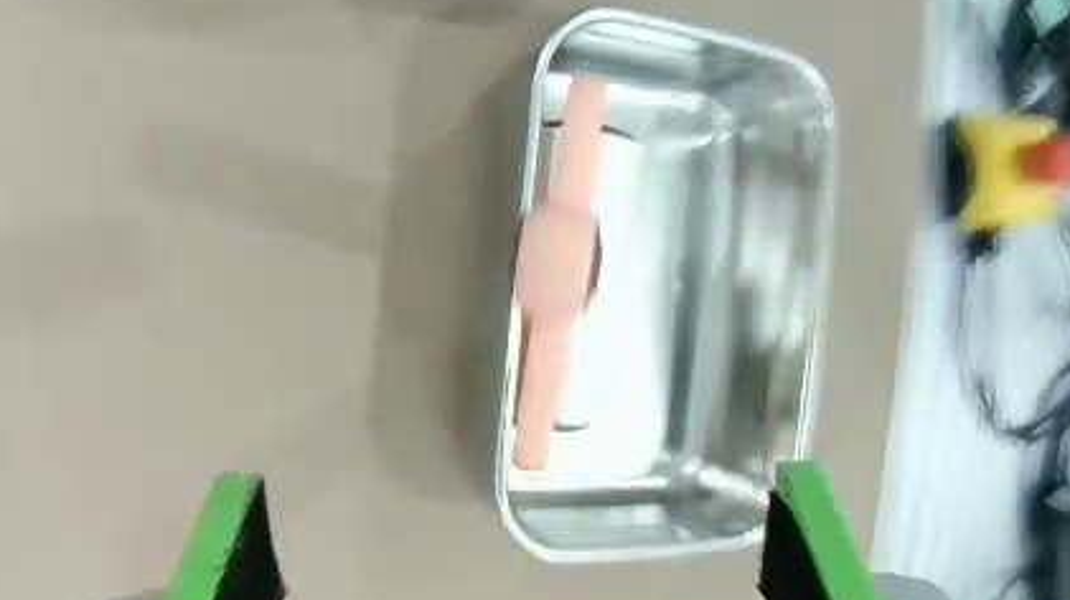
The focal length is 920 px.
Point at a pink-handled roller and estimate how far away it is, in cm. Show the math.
Pixel: (562, 232)
Opposite edges: (528, 469), (580, 76)
Apparent size = sqrt((580 - 528)^2 + (469 - 76)^2) = 396 px
Actual size ≈ 12.8 cm
Depth = focal length * actual size / apparent size = 920 * 12.8 / 396 = 29.7 cm
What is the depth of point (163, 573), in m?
0.29
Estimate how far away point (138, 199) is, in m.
0.29
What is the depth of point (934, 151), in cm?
64.4
